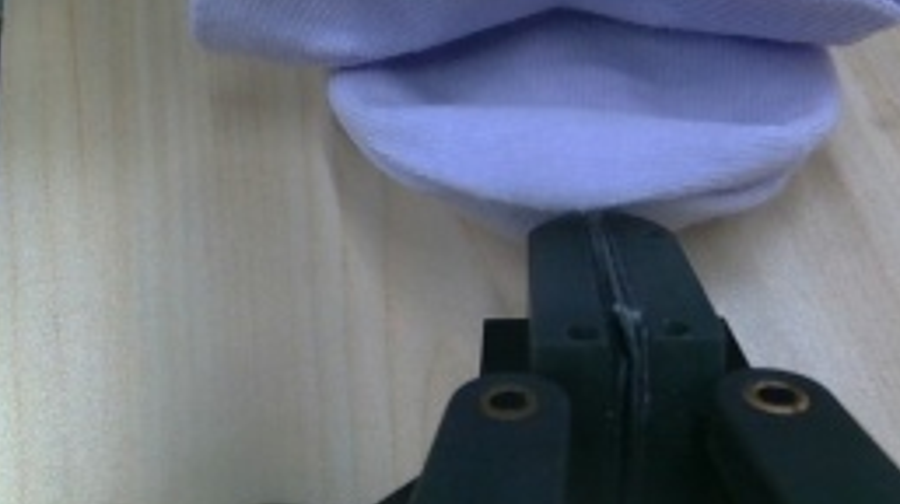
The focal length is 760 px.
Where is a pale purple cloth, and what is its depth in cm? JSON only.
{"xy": [572, 29], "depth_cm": 11.2}
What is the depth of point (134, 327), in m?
0.120
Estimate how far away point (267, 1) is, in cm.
10.2
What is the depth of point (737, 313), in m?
0.114
